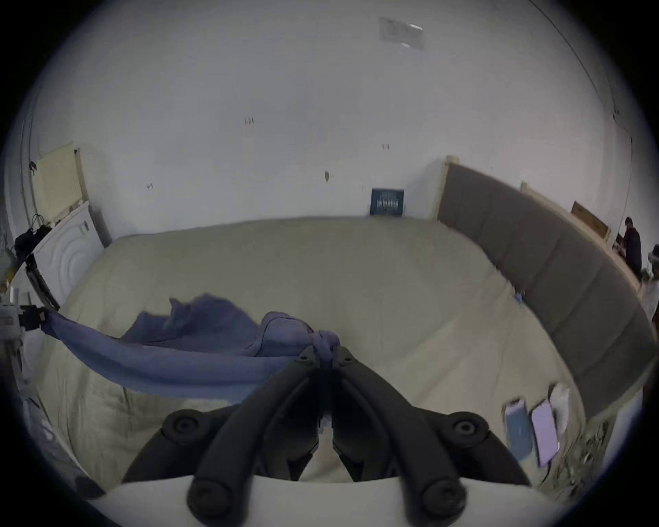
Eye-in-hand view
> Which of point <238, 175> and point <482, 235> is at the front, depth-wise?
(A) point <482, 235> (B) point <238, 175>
(A) point <482, 235>
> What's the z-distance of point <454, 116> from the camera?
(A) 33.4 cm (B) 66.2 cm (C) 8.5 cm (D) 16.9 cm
(B) 66.2 cm
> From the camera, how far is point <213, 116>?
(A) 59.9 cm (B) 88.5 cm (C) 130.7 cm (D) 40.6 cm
(A) 59.9 cm
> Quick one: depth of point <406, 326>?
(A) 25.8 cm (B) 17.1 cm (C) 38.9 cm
(C) 38.9 cm
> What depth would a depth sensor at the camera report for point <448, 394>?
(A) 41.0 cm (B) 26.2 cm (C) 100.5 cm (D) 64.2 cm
(B) 26.2 cm
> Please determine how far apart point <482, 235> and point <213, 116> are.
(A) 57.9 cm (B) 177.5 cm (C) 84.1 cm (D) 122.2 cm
(D) 122.2 cm
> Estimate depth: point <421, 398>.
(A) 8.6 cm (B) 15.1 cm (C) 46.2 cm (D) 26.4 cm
(D) 26.4 cm
